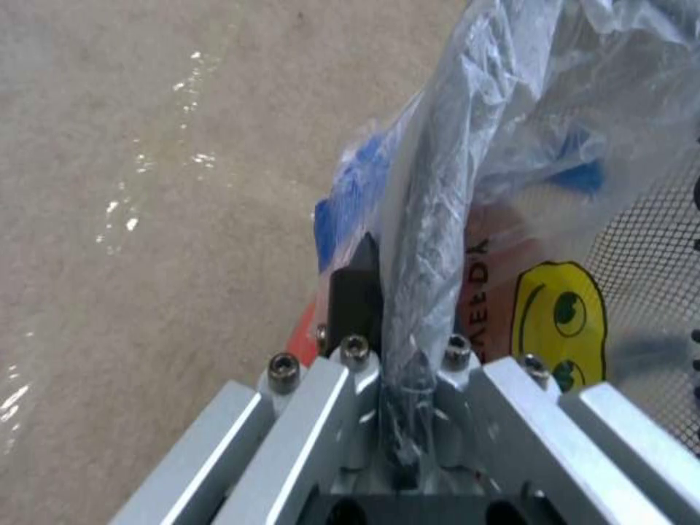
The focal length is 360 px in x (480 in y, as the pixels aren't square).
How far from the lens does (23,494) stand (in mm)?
282

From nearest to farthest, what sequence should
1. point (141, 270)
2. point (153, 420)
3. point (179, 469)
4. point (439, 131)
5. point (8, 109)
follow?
point (179, 469)
point (439, 131)
point (153, 420)
point (141, 270)
point (8, 109)

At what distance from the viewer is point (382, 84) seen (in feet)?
2.044

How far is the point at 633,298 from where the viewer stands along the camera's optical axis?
0.184m

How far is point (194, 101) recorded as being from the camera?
1.661ft

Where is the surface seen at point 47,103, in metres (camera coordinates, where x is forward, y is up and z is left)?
(0.449, 0.152, 0.390)

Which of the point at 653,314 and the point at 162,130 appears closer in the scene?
the point at 653,314

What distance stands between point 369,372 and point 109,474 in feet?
1.038

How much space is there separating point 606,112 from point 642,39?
21mm

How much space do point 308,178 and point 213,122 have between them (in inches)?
5.78

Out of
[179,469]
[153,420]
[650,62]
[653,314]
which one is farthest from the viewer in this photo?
[153,420]

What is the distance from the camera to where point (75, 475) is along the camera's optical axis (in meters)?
0.294

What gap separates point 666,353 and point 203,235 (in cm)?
41.6

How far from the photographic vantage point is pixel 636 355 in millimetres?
189

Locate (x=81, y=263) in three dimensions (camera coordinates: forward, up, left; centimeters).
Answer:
(37.1, -0.2, 28.5)

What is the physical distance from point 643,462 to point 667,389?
0.162 metres

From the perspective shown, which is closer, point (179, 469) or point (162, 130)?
point (179, 469)

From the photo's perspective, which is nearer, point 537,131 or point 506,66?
point 506,66

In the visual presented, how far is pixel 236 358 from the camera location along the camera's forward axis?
0.367 meters

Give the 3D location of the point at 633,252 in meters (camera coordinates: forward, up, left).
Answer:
(0.177, 0.003, -0.142)

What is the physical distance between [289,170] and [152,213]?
6.87 inches

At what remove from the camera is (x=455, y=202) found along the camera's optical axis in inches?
3.80

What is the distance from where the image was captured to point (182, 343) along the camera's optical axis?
1.184 feet
